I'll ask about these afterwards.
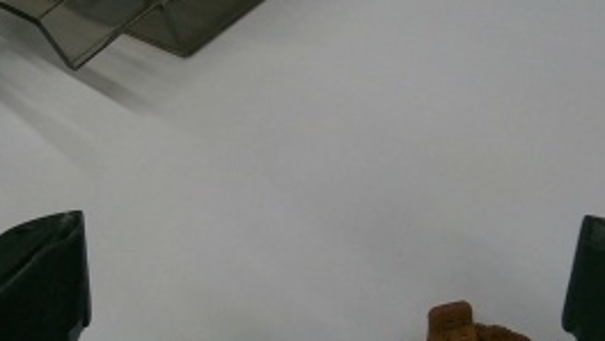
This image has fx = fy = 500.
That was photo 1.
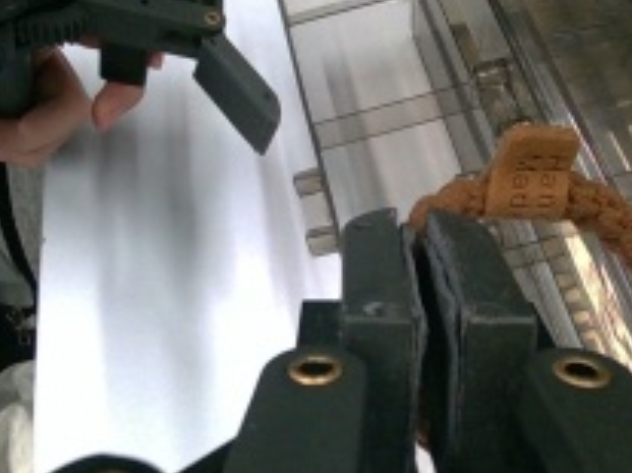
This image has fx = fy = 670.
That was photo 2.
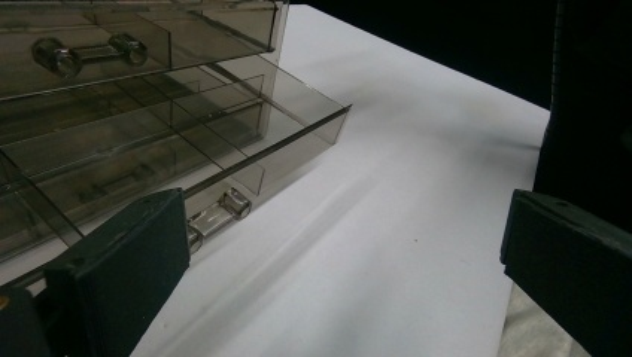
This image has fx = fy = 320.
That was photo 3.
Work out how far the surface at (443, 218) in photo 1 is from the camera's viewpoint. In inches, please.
Roughly 7.2 inches.
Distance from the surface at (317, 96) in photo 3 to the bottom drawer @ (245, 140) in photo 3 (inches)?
That's roughly 2.6 inches.
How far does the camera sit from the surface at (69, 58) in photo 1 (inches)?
Roughly 9.8 inches.
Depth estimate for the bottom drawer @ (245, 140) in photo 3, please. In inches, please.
Maybe 9.3 inches.
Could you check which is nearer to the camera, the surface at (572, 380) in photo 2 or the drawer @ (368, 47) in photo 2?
the surface at (572, 380) in photo 2
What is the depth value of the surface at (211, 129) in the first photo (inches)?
Looks like 9.8 inches.
